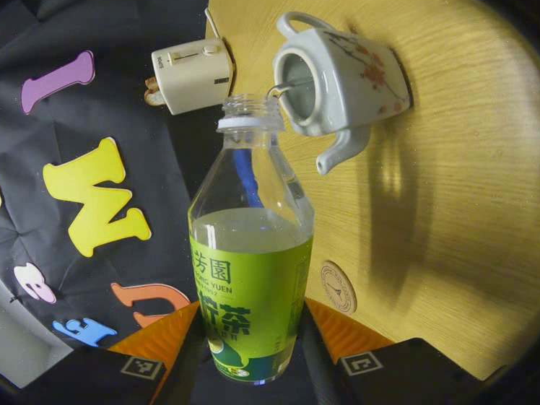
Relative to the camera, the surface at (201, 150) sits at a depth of 60.6 centimetres.
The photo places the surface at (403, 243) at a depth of 16.1 centimetres.
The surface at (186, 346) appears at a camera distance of 8.1 centimetres.
